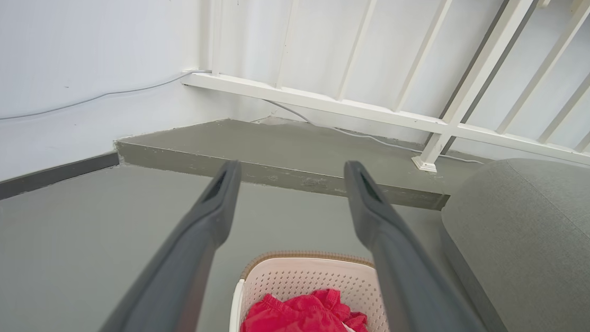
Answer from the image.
Question: Depth reading at pixel (88,67) (centimetres)?
Answer: about 52.8 cm

Question: Depth reading at pixel (47,37) (centimetres)?
Answer: about 44.7 cm

Question: Depth reading at pixel (23,161) (centimetres)?
Answer: about 53.8 cm

Question: Depth reading at pixel (259,54) (centimetres)?
Answer: about 86.0 cm

Question: Depth reading at pixel (115,237) (centimetres)?
Answer: about 54.6 cm

